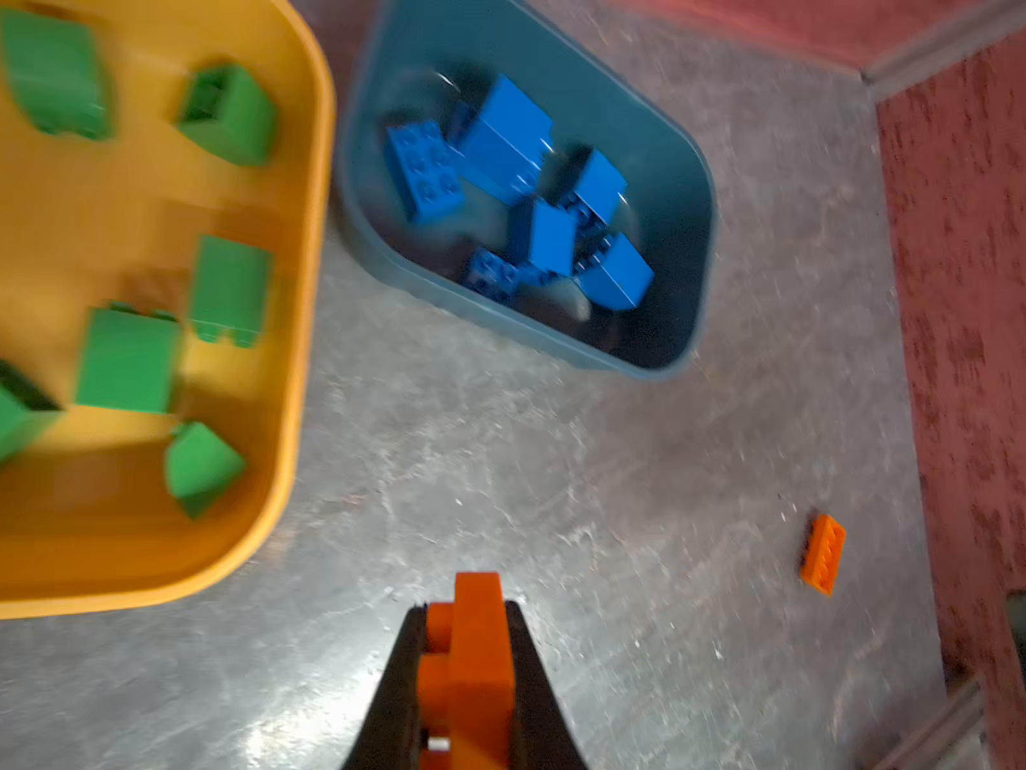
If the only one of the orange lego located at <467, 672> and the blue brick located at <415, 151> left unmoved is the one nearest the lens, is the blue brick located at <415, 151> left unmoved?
no
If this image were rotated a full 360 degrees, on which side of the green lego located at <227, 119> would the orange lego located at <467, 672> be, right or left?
right
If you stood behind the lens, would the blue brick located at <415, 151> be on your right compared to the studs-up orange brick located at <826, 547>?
no
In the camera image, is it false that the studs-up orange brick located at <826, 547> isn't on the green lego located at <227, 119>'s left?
no
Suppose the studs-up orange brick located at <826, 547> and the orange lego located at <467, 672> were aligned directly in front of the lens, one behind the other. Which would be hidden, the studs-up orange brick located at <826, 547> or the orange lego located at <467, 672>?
the studs-up orange brick
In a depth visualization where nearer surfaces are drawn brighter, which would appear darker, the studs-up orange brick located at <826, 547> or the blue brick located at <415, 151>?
the studs-up orange brick
